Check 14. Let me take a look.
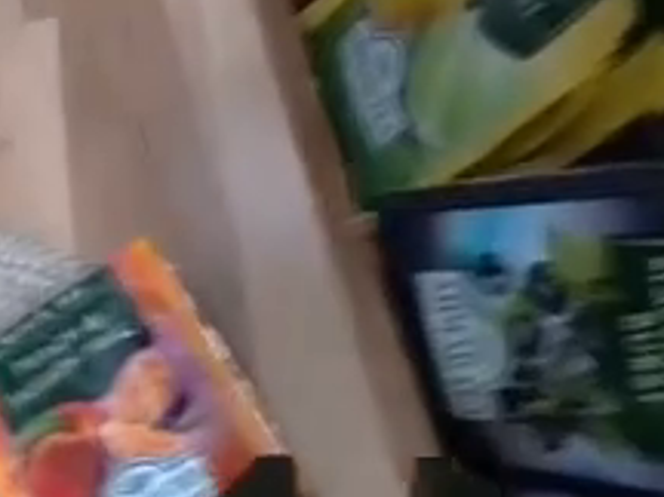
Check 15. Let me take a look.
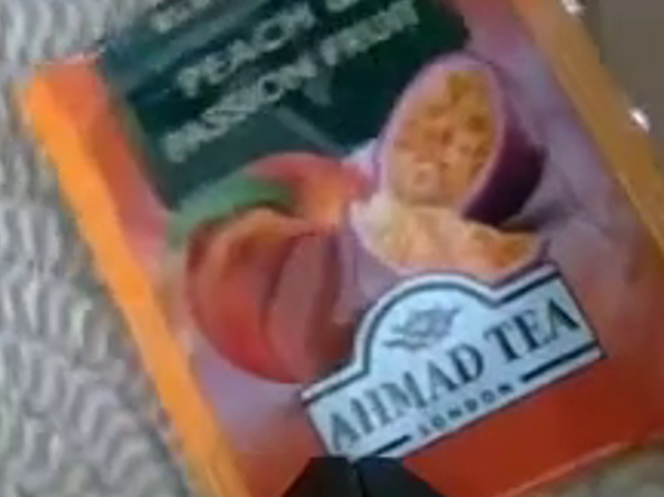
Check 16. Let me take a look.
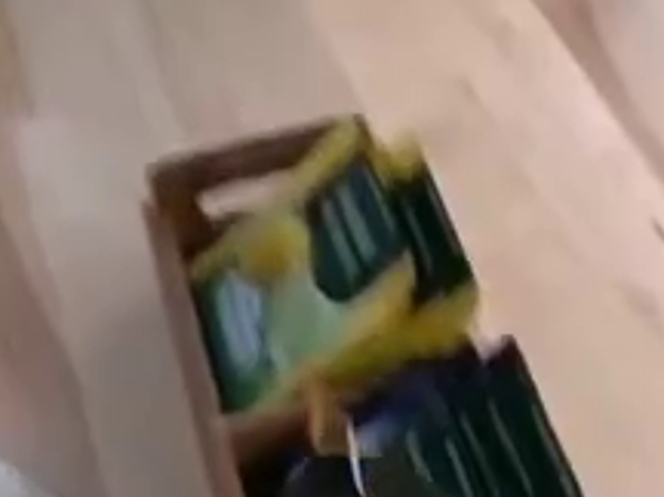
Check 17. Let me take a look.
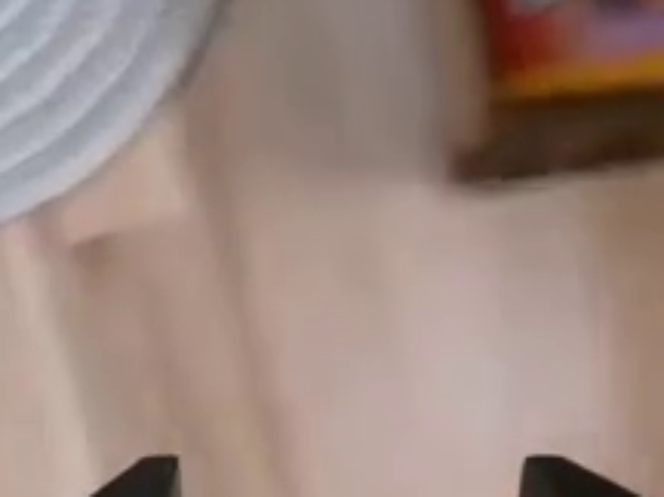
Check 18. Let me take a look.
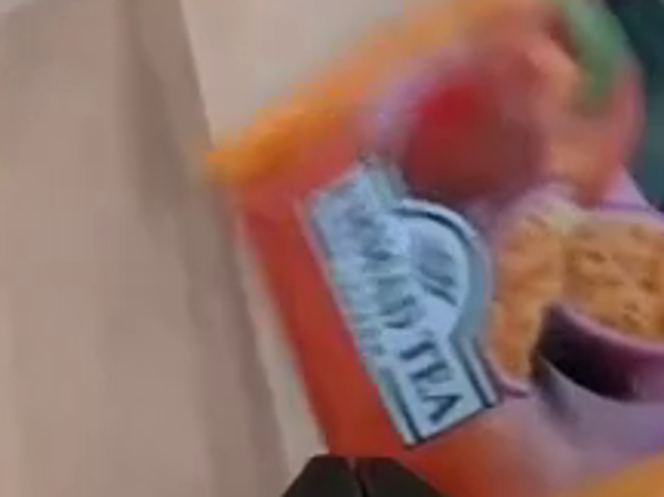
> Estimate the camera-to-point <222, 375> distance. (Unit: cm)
approx. 12.6 cm
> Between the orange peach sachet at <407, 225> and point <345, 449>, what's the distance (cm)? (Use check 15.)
approx. 2.7 cm
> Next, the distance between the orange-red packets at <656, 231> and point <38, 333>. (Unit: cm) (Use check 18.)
approx. 8.3 cm
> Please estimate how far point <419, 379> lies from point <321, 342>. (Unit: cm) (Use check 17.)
approx. 2.5 cm
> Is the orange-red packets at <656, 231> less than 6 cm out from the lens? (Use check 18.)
nope
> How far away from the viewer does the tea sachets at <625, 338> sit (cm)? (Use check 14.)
approx. 18.4 cm
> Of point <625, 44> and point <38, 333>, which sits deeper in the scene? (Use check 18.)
point <38, 333>
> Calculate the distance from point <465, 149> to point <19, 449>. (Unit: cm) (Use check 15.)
approx. 6.9 cm
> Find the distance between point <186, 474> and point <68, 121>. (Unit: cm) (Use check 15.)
approx. 4.8 cm
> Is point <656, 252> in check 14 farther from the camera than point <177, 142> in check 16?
nope
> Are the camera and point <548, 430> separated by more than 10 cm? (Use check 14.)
yep
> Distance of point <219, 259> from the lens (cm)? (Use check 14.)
approx. 26.3 cm
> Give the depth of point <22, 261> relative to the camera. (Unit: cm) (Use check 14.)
approx. 26.6 cm
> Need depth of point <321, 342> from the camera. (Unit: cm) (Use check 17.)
approx. 23.8 cm
